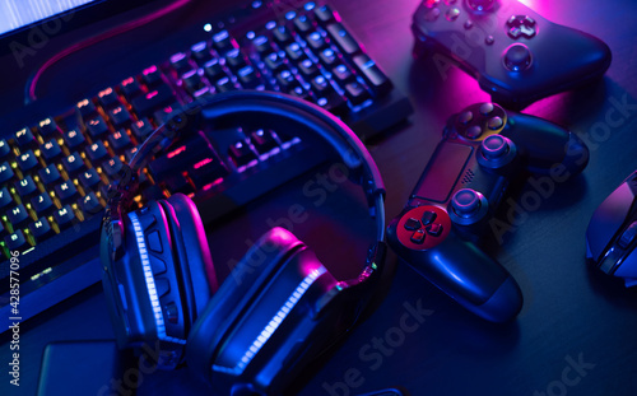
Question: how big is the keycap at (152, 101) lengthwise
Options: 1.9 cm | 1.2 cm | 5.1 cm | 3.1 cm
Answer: 3.1 cm

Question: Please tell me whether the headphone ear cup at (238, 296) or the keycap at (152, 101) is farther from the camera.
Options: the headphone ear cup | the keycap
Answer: the keycap

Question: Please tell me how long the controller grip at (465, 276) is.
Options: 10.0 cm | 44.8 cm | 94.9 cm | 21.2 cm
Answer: 10.0 cm

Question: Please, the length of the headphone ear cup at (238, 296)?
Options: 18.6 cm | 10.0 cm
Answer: 10.0 cm

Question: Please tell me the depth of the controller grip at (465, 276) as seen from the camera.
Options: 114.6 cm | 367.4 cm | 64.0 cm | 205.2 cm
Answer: 64.0 cm

